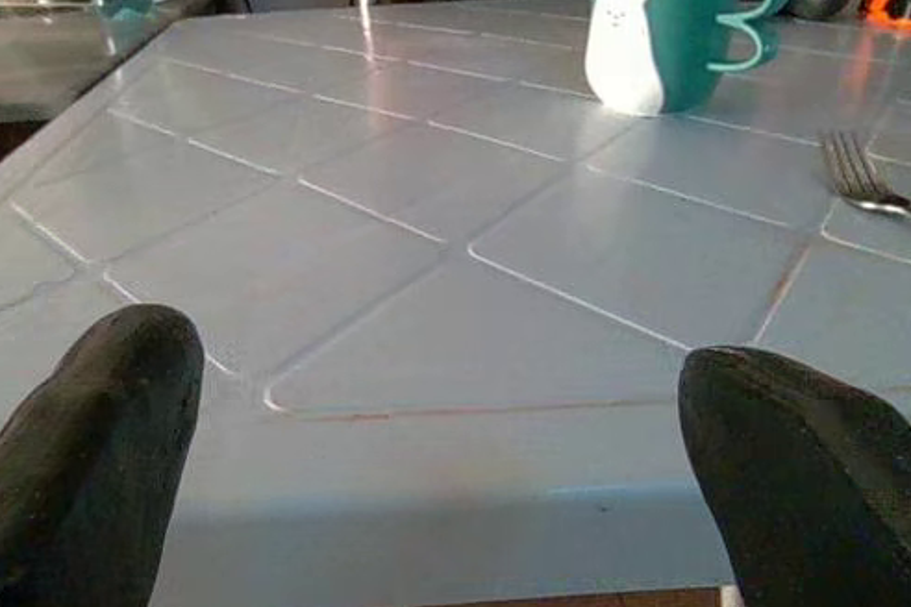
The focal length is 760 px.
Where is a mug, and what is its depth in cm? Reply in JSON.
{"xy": [667, 13], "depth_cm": 39.4}
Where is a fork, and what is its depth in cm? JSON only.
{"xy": [860, 182], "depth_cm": 33.5}
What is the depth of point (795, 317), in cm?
24.7
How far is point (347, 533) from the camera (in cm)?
18.6
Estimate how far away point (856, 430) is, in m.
0.073
